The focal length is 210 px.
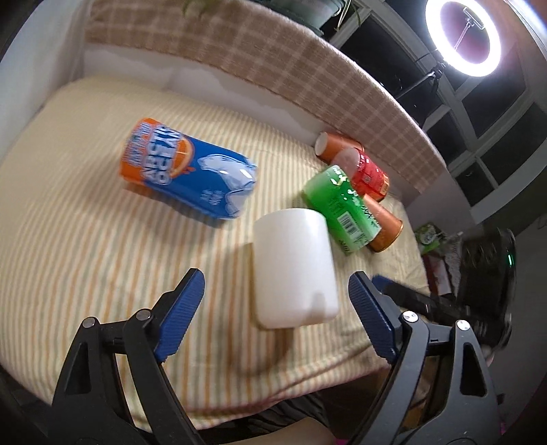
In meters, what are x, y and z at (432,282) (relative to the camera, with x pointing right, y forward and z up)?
(0.614, 0.618, -0.254)

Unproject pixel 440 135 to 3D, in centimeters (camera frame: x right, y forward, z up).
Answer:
(129.3, 116.3, 63.1)

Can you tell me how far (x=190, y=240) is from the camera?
0.19 m

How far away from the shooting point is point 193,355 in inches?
5.29

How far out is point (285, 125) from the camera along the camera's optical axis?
1.263 feet

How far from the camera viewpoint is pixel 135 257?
0.15m

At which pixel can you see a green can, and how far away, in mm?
(342, 208), 271 mm

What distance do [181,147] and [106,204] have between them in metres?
0.09

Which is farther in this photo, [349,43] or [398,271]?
[349,43]

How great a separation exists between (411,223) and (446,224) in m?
0.26

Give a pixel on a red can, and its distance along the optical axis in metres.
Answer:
(368, 173), 0.320 metres

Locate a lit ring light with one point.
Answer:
[463, 35]

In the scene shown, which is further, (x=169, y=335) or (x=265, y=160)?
(x=265, y=160)

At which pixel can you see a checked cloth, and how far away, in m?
(273, 61), 0.275 m

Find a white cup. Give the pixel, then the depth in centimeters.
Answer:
[294, 267], 15.5 centimeters

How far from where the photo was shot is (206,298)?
0.554ft

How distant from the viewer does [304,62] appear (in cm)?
27.7

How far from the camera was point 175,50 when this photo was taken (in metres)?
0.23

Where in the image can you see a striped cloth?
(85, 239)

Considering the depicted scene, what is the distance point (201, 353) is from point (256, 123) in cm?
35.8

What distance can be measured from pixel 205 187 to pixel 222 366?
15.4 centimetres

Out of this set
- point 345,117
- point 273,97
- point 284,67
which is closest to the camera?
point 284,67

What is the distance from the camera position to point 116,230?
0.494ft
